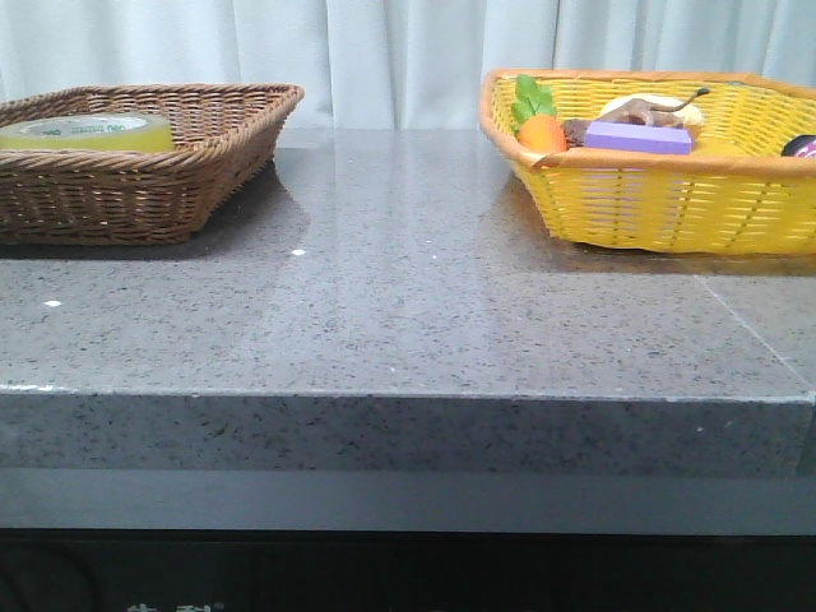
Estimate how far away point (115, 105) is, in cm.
65.7
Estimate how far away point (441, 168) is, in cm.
86.5
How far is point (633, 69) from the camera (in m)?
0.832
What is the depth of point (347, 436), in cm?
25.9
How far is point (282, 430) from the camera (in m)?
0.258
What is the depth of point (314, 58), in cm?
80.8
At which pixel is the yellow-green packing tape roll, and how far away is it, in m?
(60, 133), 0.469 m
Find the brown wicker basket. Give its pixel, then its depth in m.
(221, 131), 0.657 m
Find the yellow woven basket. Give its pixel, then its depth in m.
(736, 191), 0.339 m
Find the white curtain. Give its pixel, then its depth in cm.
(357, 64), 79.9 cm
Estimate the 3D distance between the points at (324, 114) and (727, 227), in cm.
60.2
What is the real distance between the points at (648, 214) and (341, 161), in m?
0.569
